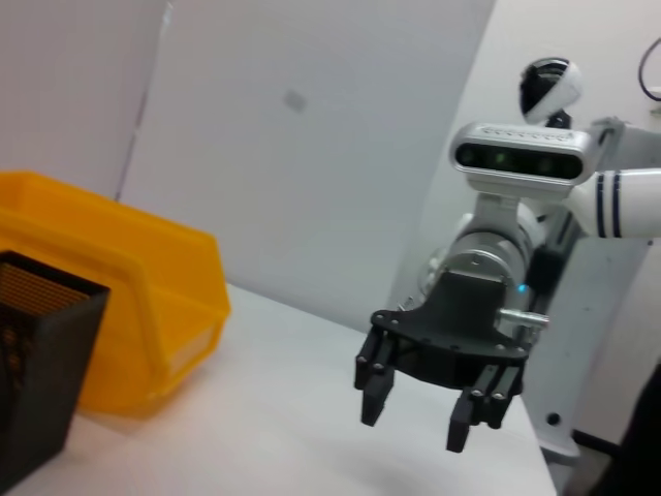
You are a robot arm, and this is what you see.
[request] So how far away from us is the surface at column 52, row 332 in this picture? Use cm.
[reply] 32 cm, roughly.
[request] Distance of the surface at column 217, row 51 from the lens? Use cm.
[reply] Somewhere near 83 cm.
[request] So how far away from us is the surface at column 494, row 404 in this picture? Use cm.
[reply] About 38 cm from the camera.
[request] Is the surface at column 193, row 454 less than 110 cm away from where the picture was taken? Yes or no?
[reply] Yes.
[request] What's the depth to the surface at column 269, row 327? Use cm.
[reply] I'd say 74 cm.
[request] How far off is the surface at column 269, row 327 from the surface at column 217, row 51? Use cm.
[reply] Best guess: 37 cm.
